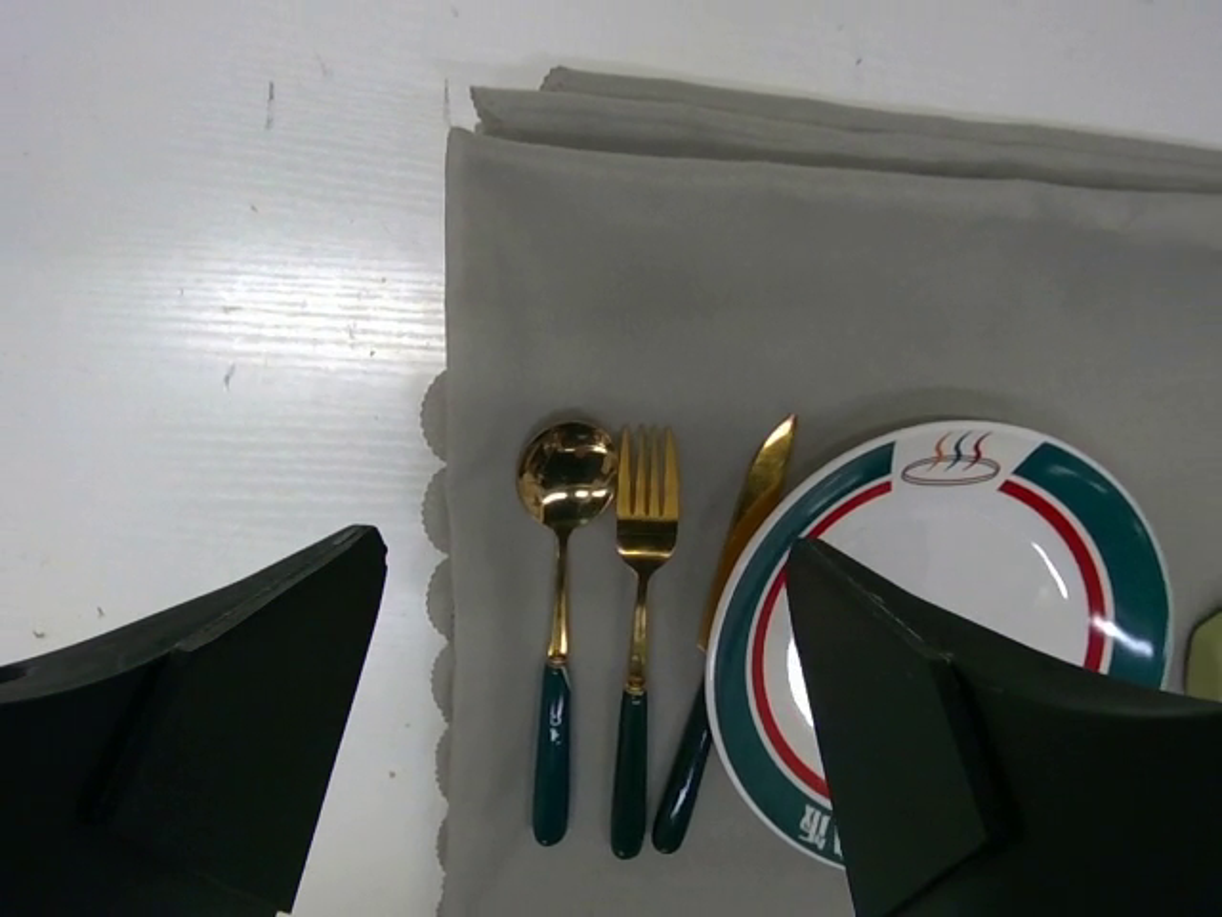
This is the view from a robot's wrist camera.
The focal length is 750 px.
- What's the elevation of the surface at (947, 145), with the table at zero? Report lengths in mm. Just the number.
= 17
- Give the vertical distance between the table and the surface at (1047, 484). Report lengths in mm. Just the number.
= 19
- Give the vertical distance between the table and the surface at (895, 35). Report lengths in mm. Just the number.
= 0
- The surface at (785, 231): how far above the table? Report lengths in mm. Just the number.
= 25
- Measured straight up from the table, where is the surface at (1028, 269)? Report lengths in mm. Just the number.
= 20
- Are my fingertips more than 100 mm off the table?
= Yes
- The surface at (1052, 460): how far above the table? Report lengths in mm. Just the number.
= 24
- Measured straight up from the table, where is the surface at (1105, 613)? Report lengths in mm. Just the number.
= 15
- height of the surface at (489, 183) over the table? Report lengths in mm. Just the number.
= 35
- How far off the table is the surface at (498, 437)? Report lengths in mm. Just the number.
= 17
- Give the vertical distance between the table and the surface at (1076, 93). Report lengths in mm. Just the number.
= 0
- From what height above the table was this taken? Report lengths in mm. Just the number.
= 300
